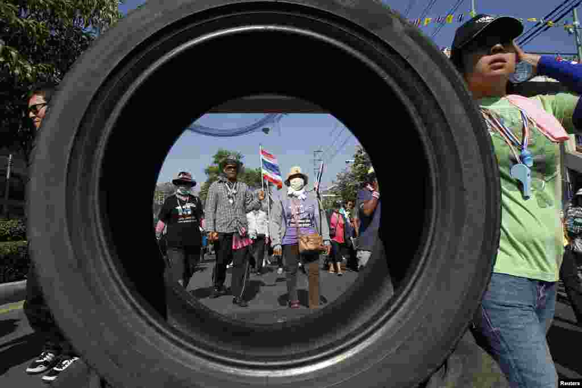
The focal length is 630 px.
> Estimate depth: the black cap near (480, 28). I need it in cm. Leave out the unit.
259.5
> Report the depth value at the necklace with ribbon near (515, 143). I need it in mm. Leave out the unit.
2614
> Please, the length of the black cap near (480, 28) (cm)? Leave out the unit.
29.7
